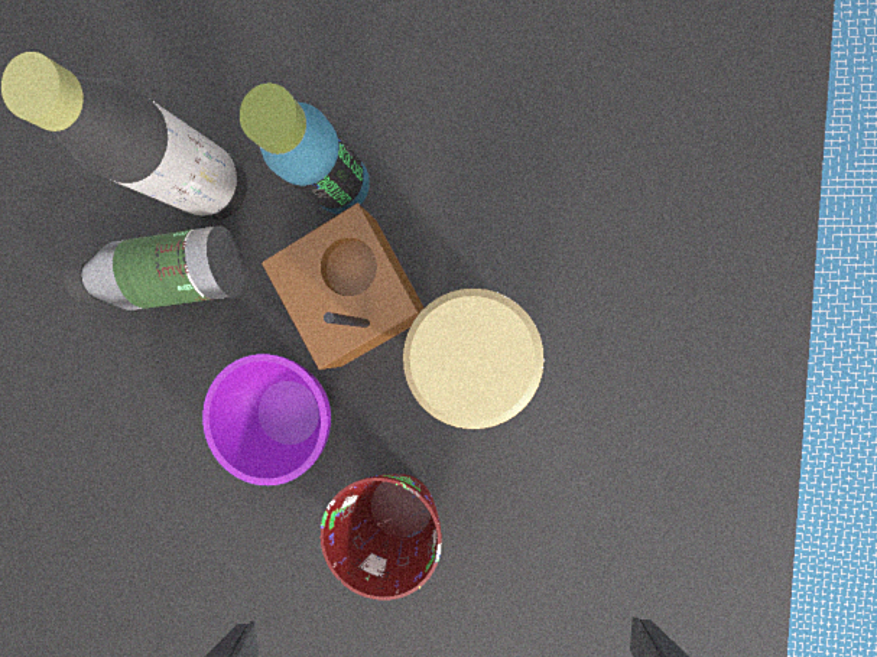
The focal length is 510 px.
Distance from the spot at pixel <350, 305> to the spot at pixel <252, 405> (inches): 5 in
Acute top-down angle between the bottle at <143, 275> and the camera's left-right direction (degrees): 6 degrees
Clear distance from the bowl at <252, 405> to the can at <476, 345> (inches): 3 in
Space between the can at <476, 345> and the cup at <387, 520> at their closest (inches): 2 in
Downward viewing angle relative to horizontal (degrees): 82 degrees
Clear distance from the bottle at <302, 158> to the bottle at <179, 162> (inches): 2 in
